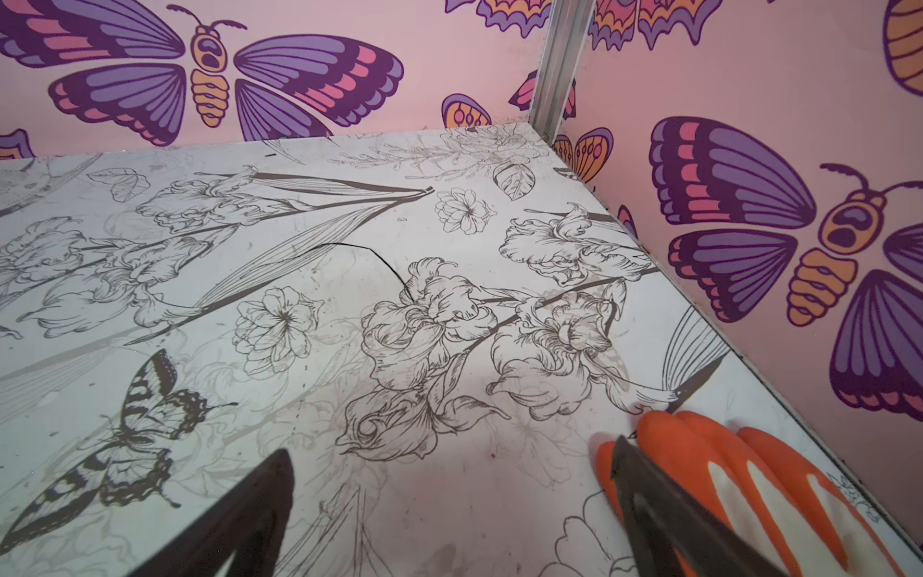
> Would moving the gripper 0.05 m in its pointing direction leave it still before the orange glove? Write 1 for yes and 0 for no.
0
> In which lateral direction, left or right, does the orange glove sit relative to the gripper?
Right
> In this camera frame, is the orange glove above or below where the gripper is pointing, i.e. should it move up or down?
Down
